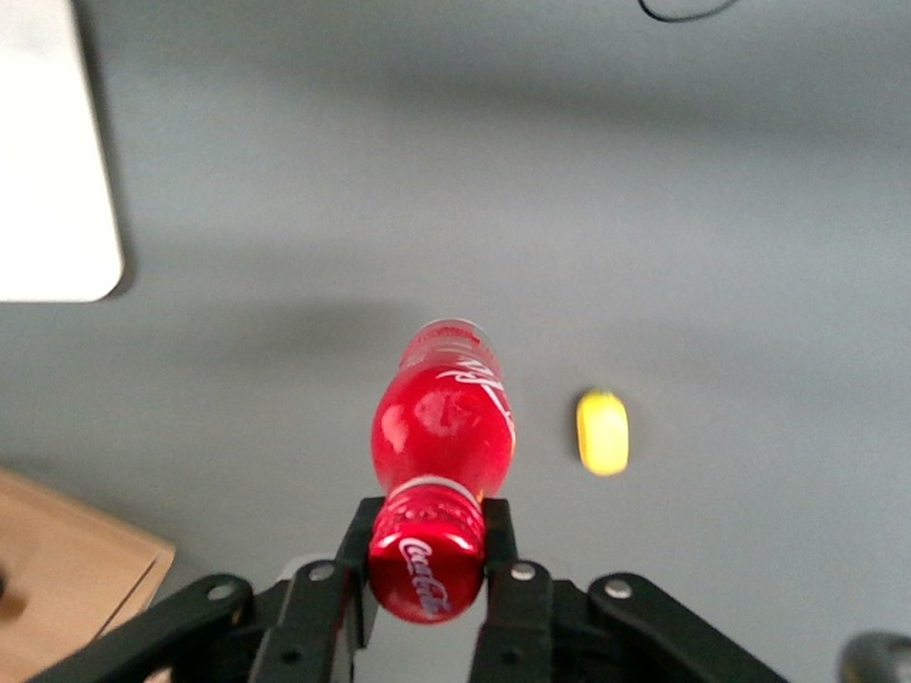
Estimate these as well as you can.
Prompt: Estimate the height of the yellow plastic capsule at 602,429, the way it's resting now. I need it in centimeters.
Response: Its top is 4.5 cm up.

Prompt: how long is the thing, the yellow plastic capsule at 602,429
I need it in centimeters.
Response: Somewhere around 8.2 cm.

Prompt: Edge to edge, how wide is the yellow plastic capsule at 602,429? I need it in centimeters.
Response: My estimate is 4.6 cm.

